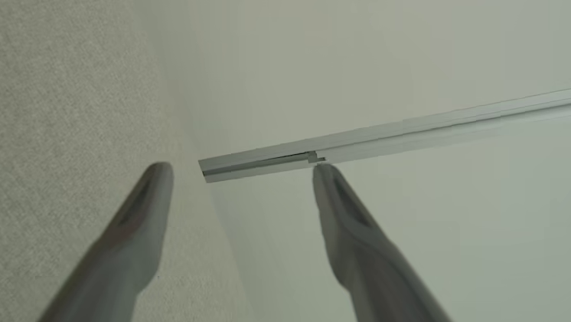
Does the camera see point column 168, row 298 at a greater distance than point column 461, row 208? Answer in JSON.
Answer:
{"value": false}
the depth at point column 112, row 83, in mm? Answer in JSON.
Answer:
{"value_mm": 260}
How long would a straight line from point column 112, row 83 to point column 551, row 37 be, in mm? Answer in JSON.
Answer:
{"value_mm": 637}
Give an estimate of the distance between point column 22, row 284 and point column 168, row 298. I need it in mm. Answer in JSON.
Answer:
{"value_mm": 132}
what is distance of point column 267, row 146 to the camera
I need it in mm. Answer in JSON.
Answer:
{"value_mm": 743}
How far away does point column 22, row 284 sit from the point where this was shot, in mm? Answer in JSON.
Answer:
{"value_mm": 162}
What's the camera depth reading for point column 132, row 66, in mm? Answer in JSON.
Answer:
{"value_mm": 296}
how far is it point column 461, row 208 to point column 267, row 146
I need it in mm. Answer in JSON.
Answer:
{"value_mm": 374}
